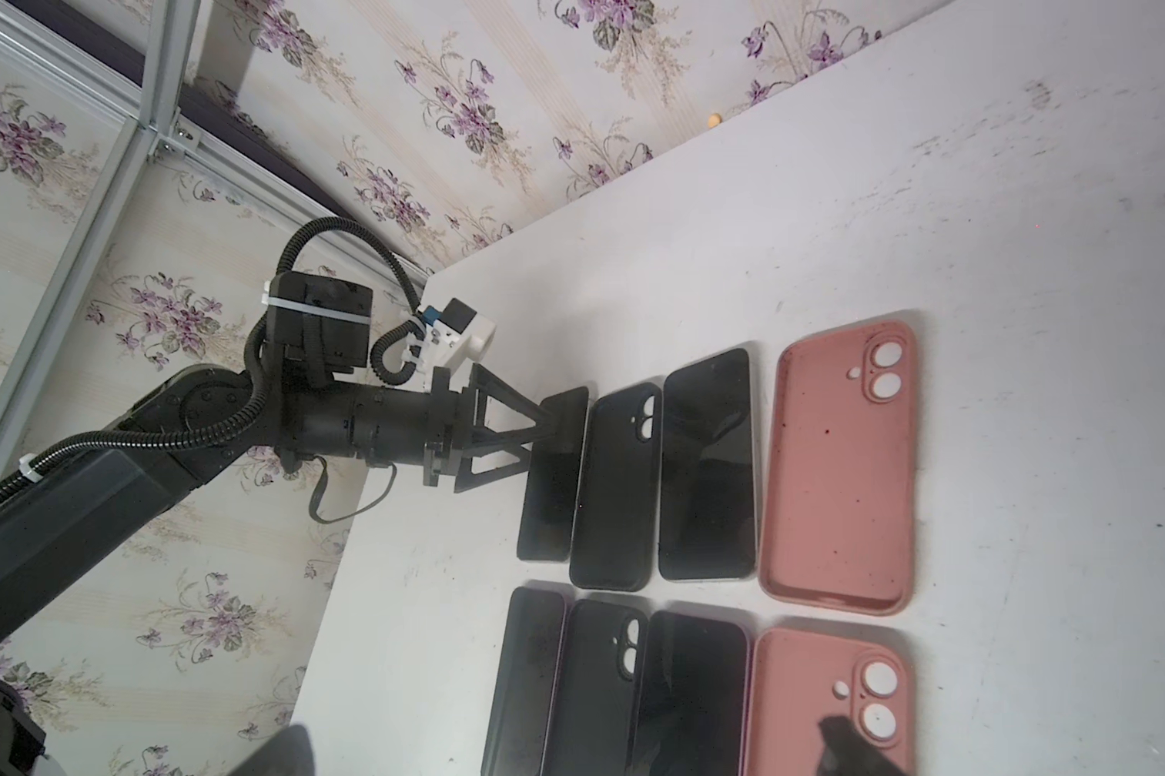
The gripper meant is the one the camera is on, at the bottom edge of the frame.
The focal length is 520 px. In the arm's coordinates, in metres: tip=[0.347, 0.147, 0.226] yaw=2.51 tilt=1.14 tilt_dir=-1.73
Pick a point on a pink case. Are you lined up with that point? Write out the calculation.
Pink case: pixel (845, 471)
Spot straight below the gripper: (903, 754)
Offset right in the image ≈ 0.005 m (as if seen from straight overhead; perspective puts the point's pixel left of the landing spot)
Offset up in the image ≈ 0.130 m
Image right, in the arm's axes = (cos(yaw), sin(yaw)) = (cos(2.51), sin(2.51)) = (-0.807, 0.590)
Image up, in the arm's axes = (-sin(yaw), cos(yaw)) = (-0.590, -0.807)
Move = offset right · image right + offset up · image up = 0.005 · (-0.807, 0.590) + 0.130 · (-0.590, -0.807) = (-0.081, -0.102) m
Goal = tip + move = (0.347, 0.147) + (-0.081, -0.102) = (0.266, 0.045) m
Distance to move = √((-0.081)² + (-0.102)²) = 0.130 m
Lined up (within 0.02 m)? 0.130 ≥ 0.02, so no
